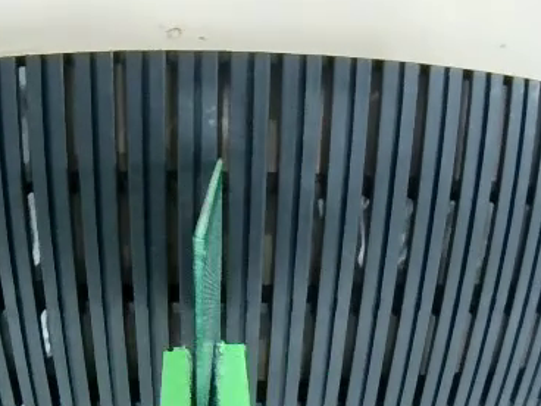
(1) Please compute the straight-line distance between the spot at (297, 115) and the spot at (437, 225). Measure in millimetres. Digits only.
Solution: 62
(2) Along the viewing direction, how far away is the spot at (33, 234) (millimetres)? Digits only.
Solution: 170
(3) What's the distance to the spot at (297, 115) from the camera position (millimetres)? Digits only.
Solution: 166
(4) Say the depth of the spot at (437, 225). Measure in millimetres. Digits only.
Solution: 179
